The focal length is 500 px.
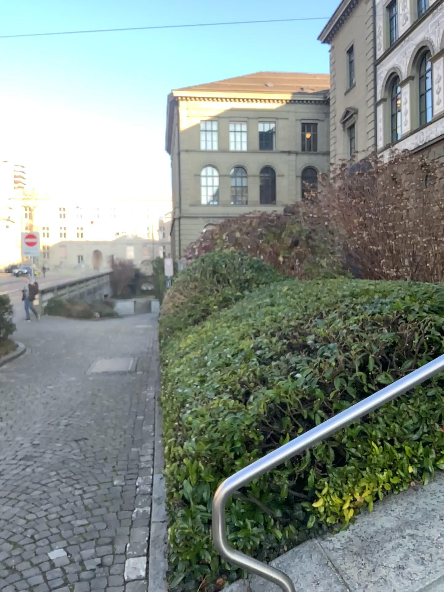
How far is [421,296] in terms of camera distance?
10.5 ft

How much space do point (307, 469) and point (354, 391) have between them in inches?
18.0

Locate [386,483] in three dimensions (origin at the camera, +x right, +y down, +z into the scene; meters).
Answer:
(0.82, 0.96, 2.45)

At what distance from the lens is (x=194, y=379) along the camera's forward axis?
3594 mm

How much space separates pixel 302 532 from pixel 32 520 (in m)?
1.97

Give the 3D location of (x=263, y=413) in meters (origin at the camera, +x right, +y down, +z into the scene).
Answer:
(0.21, 0.61, 2.45)

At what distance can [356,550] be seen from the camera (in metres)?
2.19

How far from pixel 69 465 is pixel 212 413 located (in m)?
2.22

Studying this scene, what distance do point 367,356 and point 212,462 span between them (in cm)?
96

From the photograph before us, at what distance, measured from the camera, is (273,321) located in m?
4.07

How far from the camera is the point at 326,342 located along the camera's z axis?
2.93 m

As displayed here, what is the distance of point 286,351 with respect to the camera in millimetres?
3115

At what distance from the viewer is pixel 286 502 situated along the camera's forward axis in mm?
2480

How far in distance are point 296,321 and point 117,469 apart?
200 cm

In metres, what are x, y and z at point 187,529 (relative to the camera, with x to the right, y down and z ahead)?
(-0.18, 1.25, 2.58)

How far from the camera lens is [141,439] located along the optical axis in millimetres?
4949

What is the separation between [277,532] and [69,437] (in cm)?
313

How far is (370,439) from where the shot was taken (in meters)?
2.44
